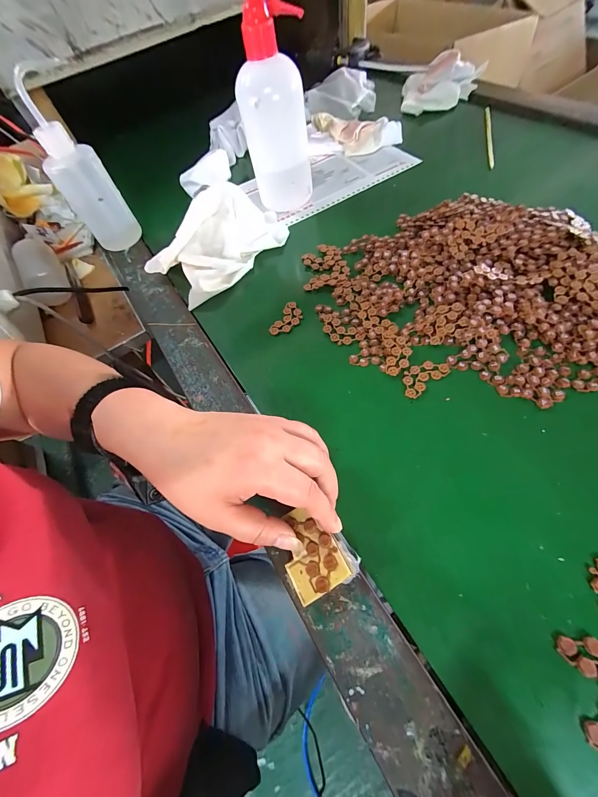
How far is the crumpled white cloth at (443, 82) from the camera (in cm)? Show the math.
Opposite edges: (403, 114), (471, 63)
Real size ≈ 14.8 cm
Size in the image = √((471 − 403)² + (114 − 63)²) = 85 px
Focal length ≈ 300 px
Depth = focal length × real size ÷ size in the image = 300 × 14.8 ÷ 85 = 52.2 cm
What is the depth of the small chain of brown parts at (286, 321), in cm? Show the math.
Opposite edges: (295, 302), (272, 335)
Real size ≈ 4.5 cm
Size in the image = √((295 − 272)² + (335 − 302)²) = 40 px
Depth = focal length × real size ÷ size in the image = 300 × 4.5 ÷ 40 = 33.8 cm
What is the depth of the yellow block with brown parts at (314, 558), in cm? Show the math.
Opposite edges: (286, 515), (329, 592)
Real size ≈ 5.9 cm
Size in the image = √((329 − 286)² + (592 − 515)²) = 88 px
Depth = focal length × real size ÷ size in the image = 300 × 5.9 ÷ 88 = 20.1 cm
